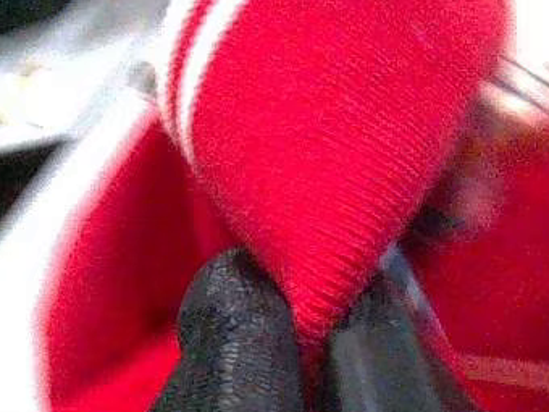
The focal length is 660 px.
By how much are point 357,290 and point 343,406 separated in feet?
0.044

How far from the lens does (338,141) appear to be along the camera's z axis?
7.4 cm

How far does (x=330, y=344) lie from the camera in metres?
0.068

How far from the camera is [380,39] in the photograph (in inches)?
3.11

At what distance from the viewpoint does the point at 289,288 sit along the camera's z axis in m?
0.072

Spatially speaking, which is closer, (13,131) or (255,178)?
(255,178)

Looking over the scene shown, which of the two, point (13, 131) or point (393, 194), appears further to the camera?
point (13, 131)

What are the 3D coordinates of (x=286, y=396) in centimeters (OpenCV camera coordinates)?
(0.1, 1.8, 6.1)

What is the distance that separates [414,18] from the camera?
0.083 m

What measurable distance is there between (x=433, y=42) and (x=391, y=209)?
0.023 meters

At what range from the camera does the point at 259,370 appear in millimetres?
62

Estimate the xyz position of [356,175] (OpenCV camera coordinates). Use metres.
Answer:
(0.009, -0.003, 0.073)

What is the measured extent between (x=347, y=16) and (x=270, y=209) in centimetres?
2.5

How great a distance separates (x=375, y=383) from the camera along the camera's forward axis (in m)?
0.062

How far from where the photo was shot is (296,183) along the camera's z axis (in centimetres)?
7.3

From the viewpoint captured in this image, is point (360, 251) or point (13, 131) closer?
point (360, 251)

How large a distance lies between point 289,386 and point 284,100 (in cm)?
3.2

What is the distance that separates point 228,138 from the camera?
0.076 m

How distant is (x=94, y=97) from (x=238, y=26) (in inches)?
26.79

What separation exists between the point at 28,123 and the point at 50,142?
0.303ft

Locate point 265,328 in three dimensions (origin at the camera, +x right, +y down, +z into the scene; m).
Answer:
(-0.001, 0.012, 0.066)
